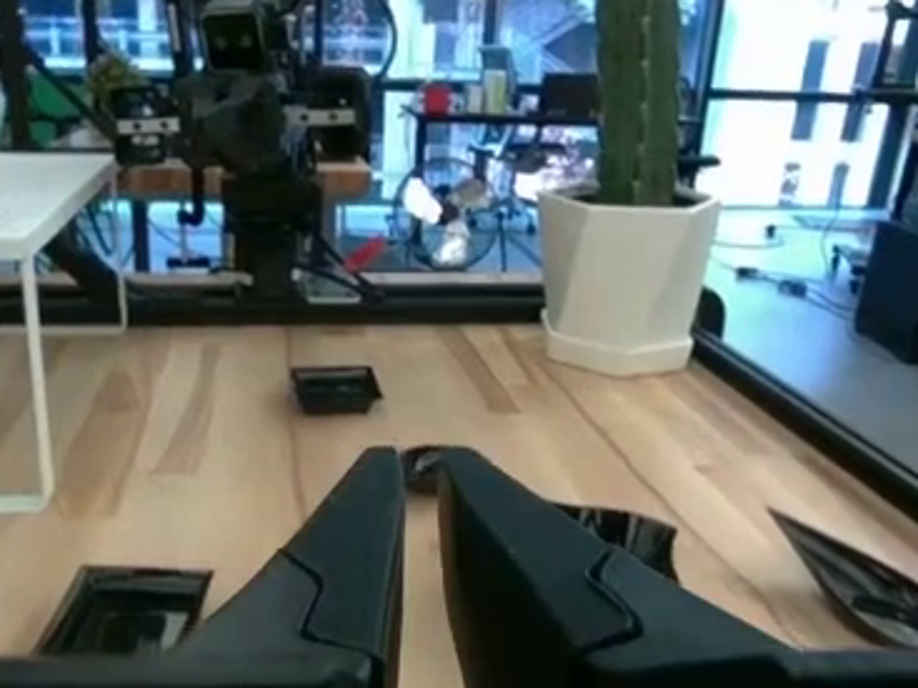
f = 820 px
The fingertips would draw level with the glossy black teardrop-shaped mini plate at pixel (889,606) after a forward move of 21 cm.
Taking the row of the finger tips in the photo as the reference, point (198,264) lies above it.
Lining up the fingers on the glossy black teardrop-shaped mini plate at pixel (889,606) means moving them 23 cm right and 18 cm down.
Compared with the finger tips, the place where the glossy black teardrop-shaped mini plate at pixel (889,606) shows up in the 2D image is lower.
